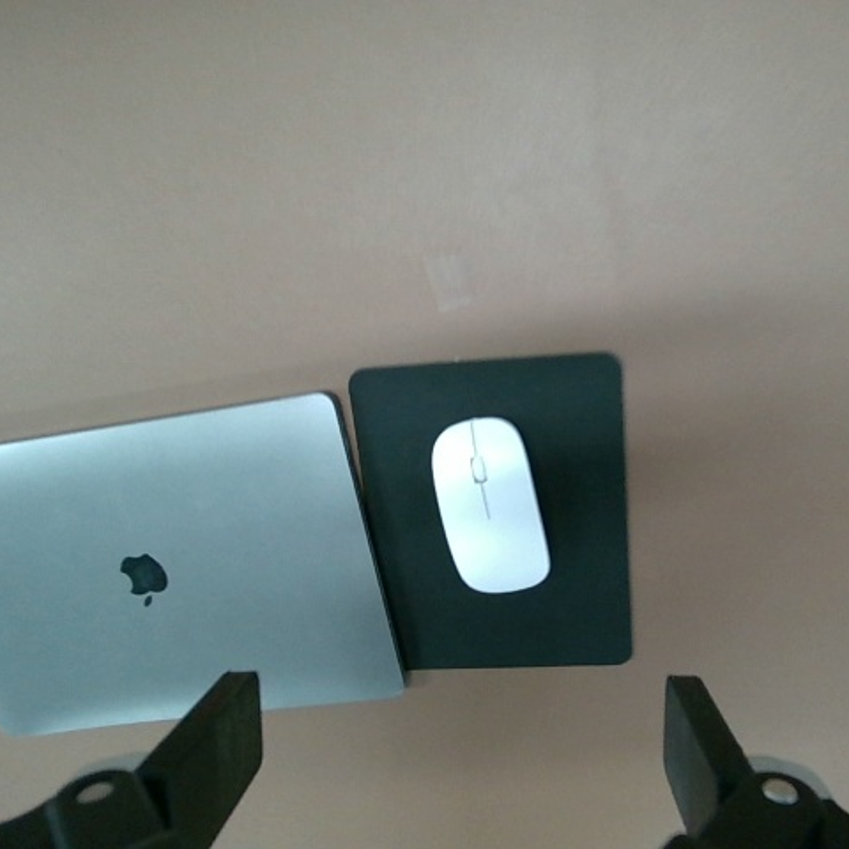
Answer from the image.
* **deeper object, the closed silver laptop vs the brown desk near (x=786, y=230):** closed silver laptop
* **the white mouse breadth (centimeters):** 5.7
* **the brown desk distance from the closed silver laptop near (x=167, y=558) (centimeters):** 42.1
